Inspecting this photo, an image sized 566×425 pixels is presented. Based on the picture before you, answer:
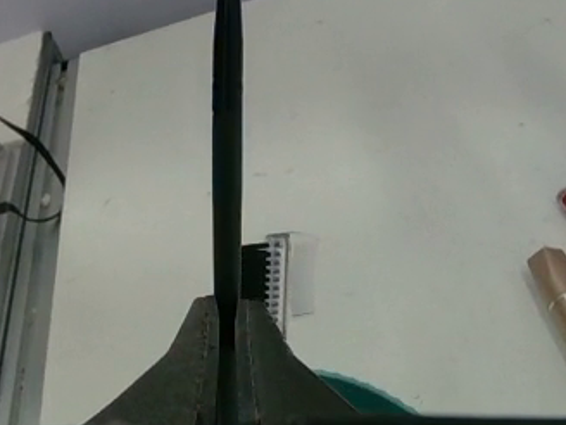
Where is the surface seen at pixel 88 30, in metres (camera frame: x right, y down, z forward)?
(-0.206, -0.193, 0.703)

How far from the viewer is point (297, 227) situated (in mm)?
431

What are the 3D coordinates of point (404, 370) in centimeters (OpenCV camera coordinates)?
(6.0, 7.9, 34.5)

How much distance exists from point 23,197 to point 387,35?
0.32 meters

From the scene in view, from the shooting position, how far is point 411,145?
46.1cm

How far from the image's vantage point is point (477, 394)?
0.33m

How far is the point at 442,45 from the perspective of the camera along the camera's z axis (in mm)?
536

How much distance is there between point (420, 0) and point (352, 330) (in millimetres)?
340

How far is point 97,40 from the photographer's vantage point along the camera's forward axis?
712 mm

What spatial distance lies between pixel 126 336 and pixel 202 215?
0.10 meters

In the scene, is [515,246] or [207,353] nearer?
[207,353]

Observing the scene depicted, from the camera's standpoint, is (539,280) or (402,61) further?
(402,61)

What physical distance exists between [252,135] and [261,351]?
40.7 cm

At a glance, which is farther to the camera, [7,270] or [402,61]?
[402,61]

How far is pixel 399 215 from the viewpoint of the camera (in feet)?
1.38

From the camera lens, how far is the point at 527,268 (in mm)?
372

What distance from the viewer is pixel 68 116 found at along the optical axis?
59.1 centimetres

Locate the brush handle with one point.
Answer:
[226, 102]
